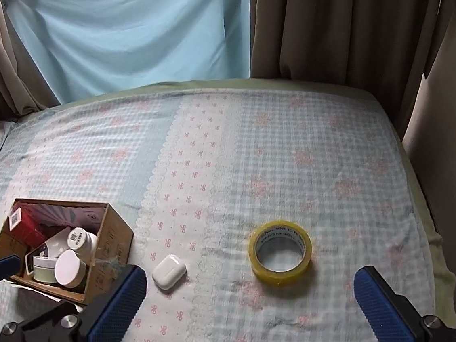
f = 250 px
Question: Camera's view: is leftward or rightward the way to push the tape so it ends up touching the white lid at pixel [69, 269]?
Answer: leftward

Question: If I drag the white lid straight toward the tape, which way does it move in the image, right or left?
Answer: right

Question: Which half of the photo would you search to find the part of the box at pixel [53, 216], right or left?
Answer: left

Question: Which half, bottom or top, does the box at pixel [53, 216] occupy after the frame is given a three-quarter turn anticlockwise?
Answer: top

